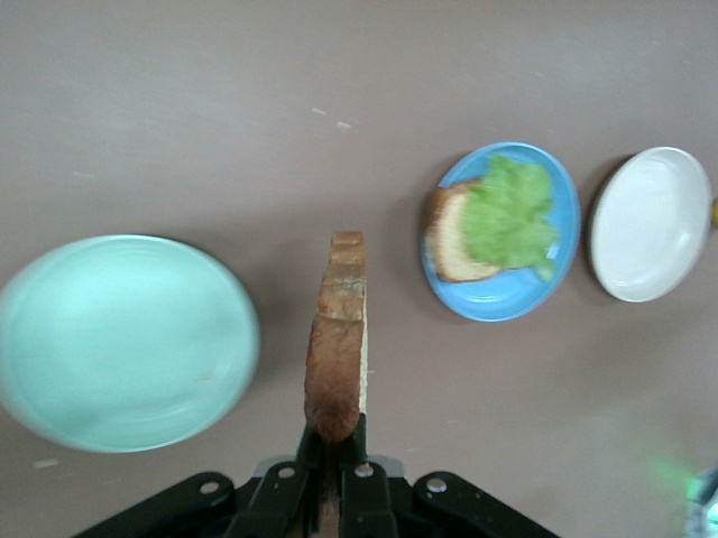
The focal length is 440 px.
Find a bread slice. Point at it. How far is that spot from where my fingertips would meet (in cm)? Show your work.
Where the fingertips would meet: at (335, 438), depth ~ 16.4 cm
Bread slice: at (454, 266), depth ~ 45.8 cm
Forward = object depth - fingertip depth = 45.8 - 16.4 = 29.4 cm
Right of the fingertips ~ 10.7 cm
Down from the fingertips ~ -7.0 cm
Straight-line distance = sqrt(forward**2 + right**2 + down**2) = sqrt(29.4**2 + 10.7**2 + (-7.0)**2) = 32.1 cm
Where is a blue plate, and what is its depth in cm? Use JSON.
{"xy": [130, 331], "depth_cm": 38.7}
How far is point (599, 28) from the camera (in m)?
0.488
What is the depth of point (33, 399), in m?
0.362
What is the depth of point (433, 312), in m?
0.501
